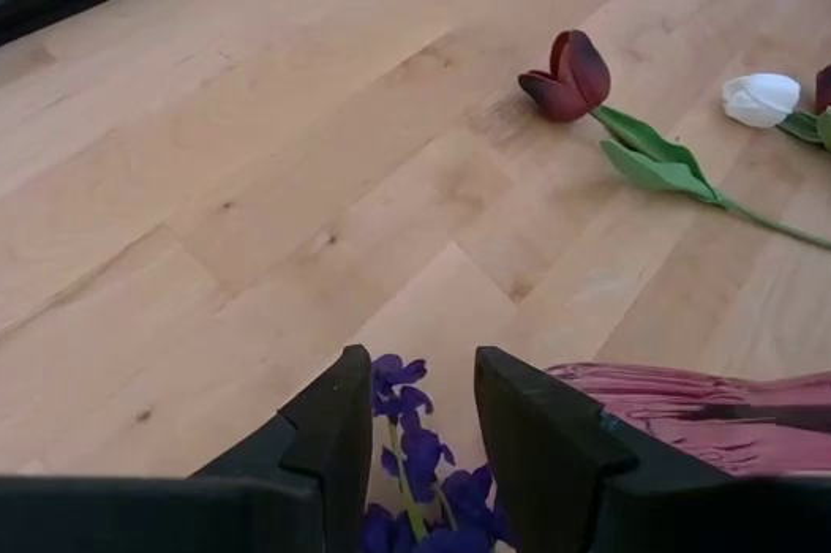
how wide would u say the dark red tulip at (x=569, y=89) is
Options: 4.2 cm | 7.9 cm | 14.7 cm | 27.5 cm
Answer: 4.2 cm
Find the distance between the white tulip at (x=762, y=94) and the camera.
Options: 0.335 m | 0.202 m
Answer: 0.335 m
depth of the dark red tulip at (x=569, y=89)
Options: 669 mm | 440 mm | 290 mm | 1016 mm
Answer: 290 mm
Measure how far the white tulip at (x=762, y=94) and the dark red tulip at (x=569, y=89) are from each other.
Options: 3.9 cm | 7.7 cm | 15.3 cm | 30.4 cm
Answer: 15.3 cm
